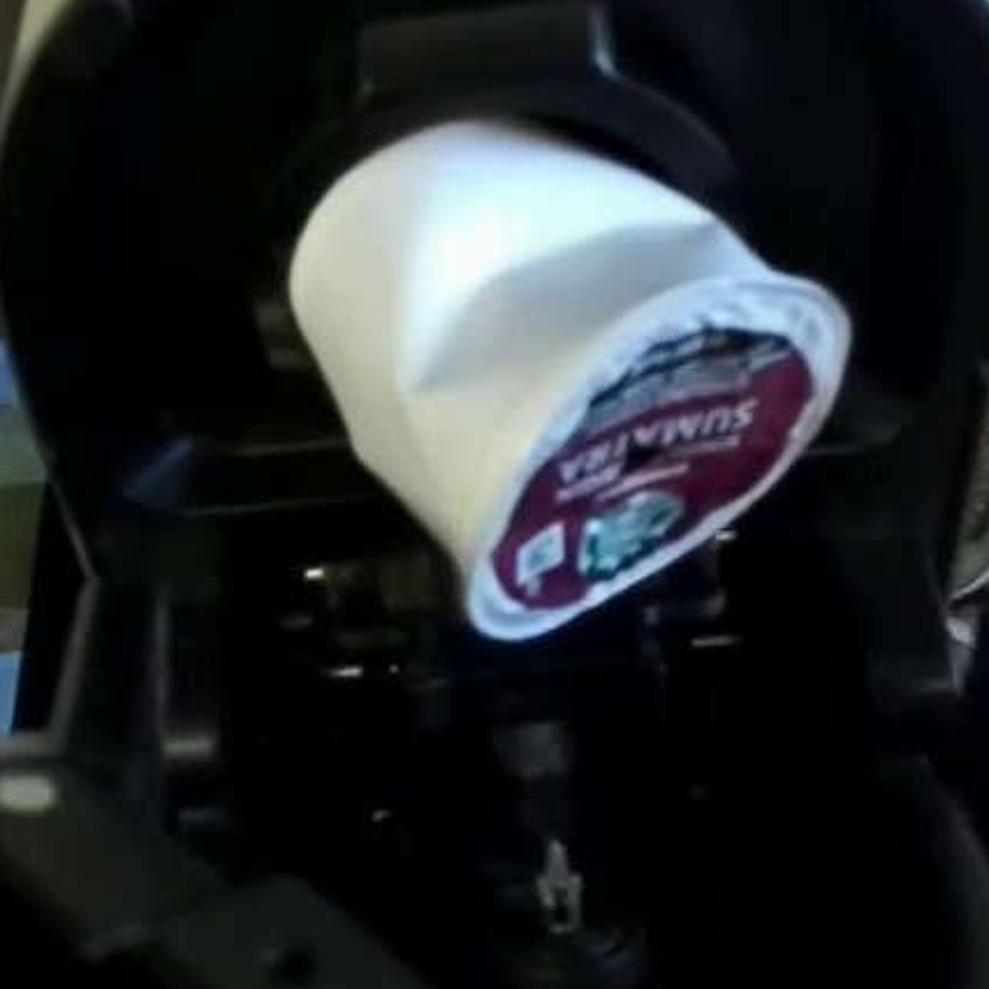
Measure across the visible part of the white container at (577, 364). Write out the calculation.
Physical size ~ 4.4 cm
Edges: (368, 468), (722, 225)
Size in pixels = sqrt((722 - 368)**2 + (468 - 225)**2) = 429 px
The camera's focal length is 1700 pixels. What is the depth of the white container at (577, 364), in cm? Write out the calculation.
Depth = focal length * physical size / size in pixels = 1700 * 4.4 / 429 = 17.4 cm
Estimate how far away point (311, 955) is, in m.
0.094
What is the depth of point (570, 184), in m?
0.175
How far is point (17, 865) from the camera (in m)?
0.115
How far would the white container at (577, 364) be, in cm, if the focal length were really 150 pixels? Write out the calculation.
Depth = focal length * physical size / size in pixels = 150 * 4.4 / 429 = 1.5 cm
